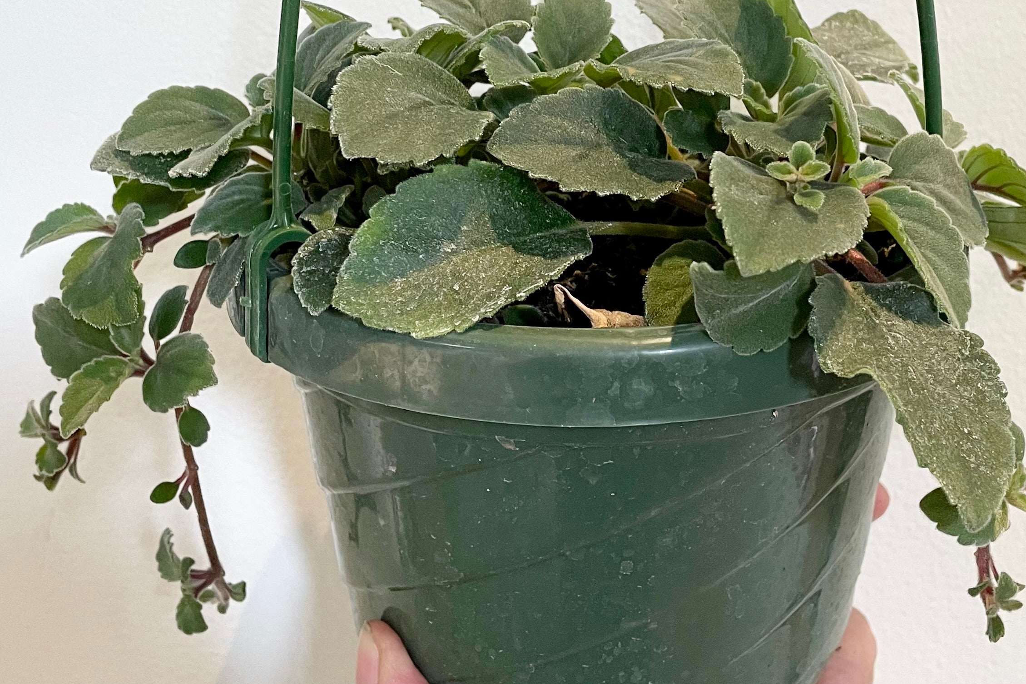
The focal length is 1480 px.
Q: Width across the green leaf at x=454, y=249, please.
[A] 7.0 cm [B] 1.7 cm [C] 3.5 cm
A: C
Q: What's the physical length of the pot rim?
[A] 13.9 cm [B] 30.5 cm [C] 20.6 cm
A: A
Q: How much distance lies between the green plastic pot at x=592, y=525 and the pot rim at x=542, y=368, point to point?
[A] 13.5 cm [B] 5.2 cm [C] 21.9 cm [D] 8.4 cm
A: B
